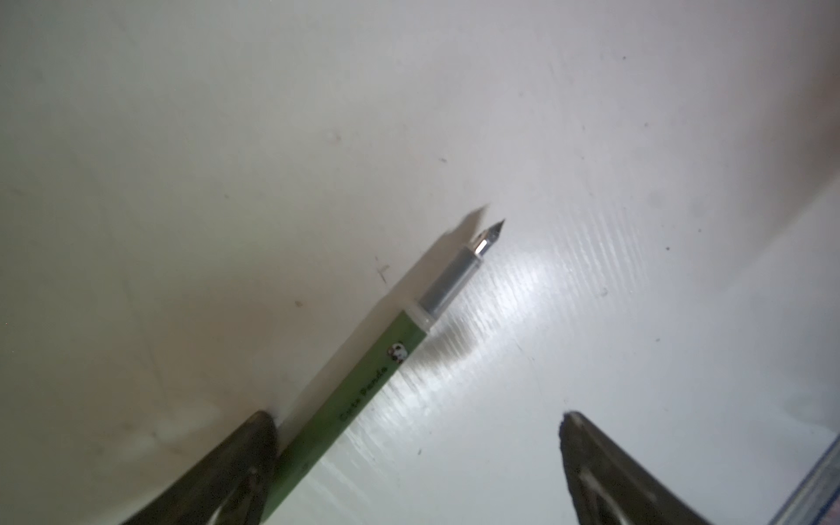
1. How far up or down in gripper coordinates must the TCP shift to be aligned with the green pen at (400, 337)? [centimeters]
up 2.4 cm
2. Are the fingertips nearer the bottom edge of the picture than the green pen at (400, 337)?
yes
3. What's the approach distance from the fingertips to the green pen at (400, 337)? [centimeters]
1.4 cm
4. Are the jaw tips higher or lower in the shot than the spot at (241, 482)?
higher
